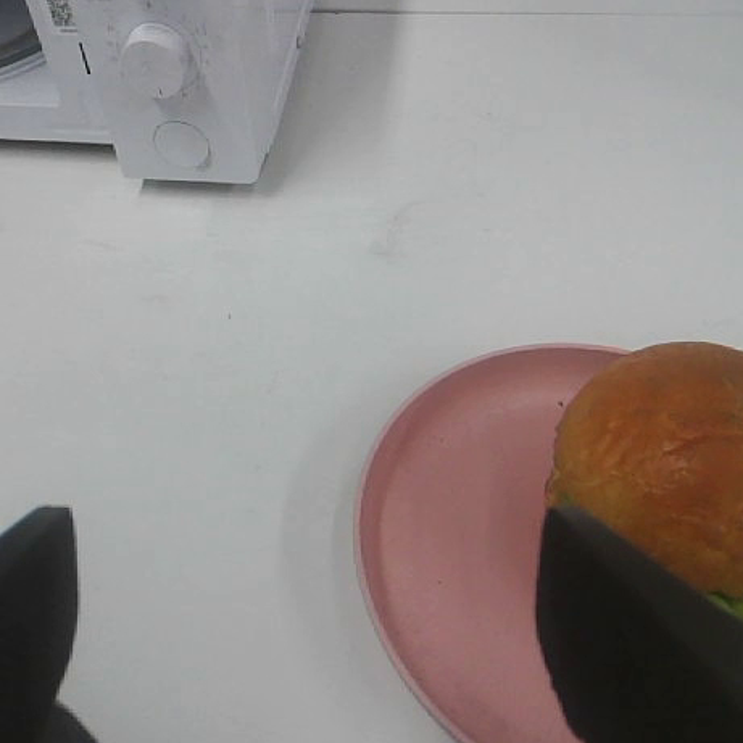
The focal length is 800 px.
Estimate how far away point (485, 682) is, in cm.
33.1
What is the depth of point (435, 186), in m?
0.539
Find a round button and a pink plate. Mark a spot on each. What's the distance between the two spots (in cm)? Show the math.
Round button: pixel (157, 62), depth ≈ 44.5 cm
Pink plate: pixel (458, 468), depth ≈ 39.3 cm
Difference in the image plane ≈ 26.7 cm
Depth difference = 44.5 - 39.3 = 5.2 cm
Straight-line distance = √(difference in the image plane² + depth difference²) = √(26.7² + 5.2²) = 27.2 cm
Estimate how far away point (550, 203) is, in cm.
52.0
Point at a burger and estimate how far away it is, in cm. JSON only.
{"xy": [690, 444], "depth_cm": 28.7}
